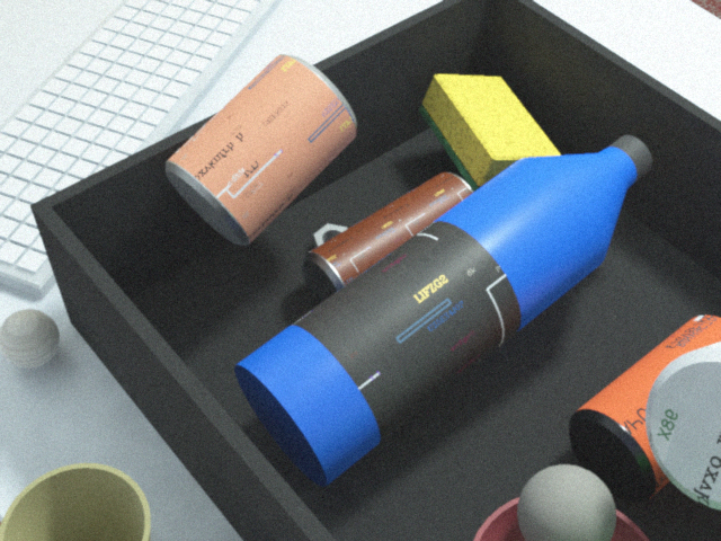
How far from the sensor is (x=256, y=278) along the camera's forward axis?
718mm

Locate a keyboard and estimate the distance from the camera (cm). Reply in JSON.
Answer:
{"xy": [110, 108], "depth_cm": 81.4}

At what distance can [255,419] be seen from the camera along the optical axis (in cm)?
64.1

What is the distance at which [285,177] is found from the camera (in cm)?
61.3

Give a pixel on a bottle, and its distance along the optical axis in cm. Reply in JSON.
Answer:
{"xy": [436, 307], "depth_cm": 56.8}

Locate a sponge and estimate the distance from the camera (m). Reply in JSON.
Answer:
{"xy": [481, 125], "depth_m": 0.710}

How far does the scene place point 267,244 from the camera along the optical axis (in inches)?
29.14

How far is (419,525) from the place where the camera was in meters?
0.596

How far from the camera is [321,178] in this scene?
769mm

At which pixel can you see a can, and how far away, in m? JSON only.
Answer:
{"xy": [263, 148], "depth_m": 0.603}

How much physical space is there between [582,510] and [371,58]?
0.360 metres

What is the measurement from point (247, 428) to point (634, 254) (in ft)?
1.053

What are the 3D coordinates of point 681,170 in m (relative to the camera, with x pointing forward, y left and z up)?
(0.702, -0.230, 0.071)

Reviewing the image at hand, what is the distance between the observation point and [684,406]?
1.600ft

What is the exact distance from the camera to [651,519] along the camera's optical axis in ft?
1.973

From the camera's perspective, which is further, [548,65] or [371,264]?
[548,65]

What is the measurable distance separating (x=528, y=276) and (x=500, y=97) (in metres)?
0.208

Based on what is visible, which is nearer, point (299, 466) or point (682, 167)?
point (299, 466)

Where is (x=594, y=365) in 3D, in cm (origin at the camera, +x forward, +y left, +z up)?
(67.4, -16.1, -6.6)

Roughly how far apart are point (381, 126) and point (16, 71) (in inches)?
13.40

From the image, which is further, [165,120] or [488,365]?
[165,120]
